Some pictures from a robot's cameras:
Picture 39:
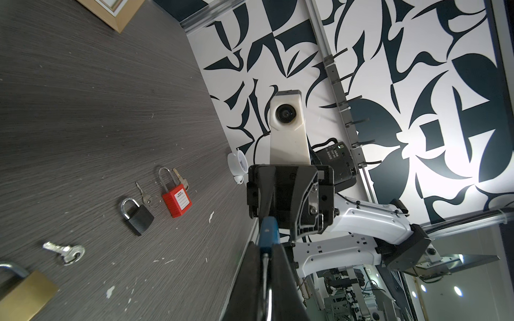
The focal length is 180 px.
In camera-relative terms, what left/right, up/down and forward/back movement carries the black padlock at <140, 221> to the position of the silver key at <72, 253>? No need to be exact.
22 mm to the left; 6 mm down; 70 mm back
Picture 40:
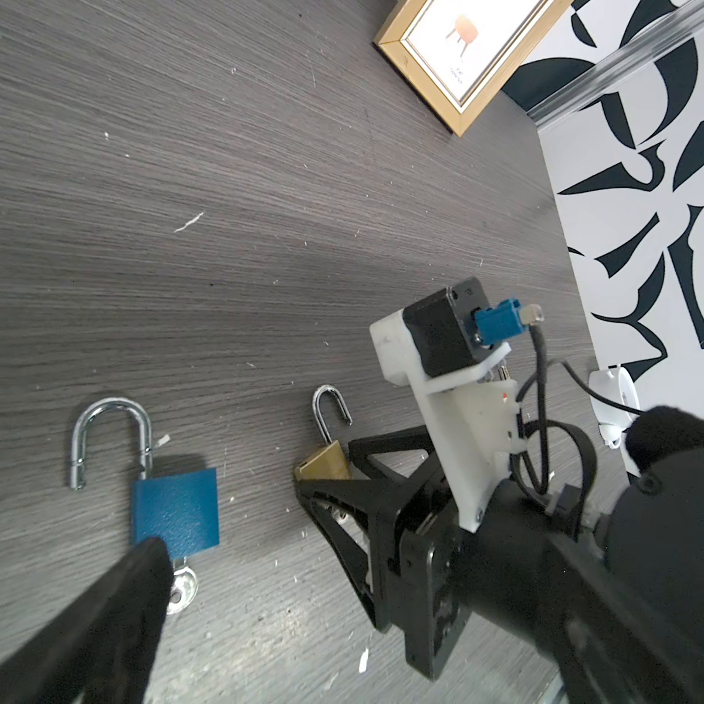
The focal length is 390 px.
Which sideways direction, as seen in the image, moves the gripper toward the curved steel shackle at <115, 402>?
Left
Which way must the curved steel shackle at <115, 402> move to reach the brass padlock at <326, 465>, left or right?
Right
